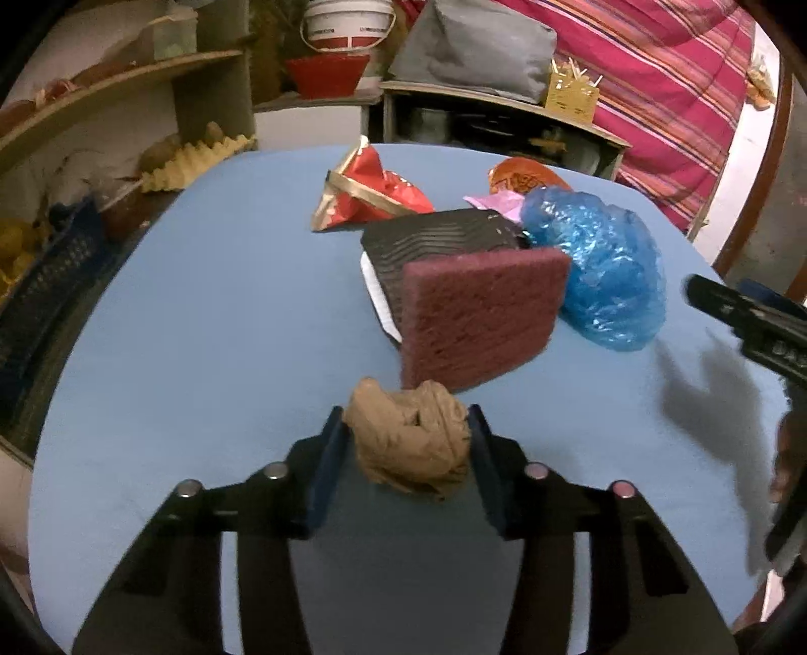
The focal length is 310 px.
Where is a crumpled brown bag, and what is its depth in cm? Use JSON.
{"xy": [411, 442], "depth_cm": 9.2}
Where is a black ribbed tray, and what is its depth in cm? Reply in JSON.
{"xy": [435, 241], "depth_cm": 14.0}
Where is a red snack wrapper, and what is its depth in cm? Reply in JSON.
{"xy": [374, 194], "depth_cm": 20.0}
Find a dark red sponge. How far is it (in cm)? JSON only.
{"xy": [480, 318], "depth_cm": 12.5}
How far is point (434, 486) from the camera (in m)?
0.098
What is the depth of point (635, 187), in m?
1.054
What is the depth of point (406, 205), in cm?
22.9
